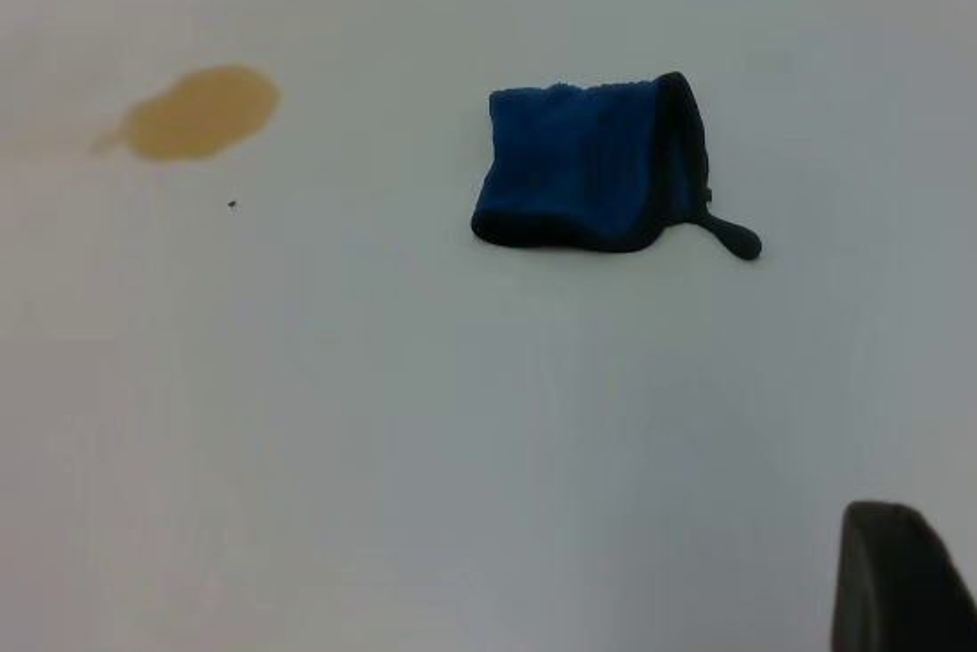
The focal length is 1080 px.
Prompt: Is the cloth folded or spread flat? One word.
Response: Folded

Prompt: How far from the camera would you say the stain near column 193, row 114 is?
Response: The stain near column 193, row 114 lies at roughly 621 mm from the camera.

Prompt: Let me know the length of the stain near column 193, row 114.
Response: The span of the stain near column 193, row 114 along its longest direction is 86 mm.

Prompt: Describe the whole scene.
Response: A blue cloth with black edging and a small black loop lies on a plain whitish surface. To its left is a yellowish-brown stain with a tiny dark speck below it. A dark object, probably part of the gripper, pokes in at the bottom right corner.

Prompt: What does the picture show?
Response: It shows a blue cloth with black trim and an amber stain on a pale, smooth surface.

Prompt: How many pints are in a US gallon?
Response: There are 8 US pints in a US gallon.

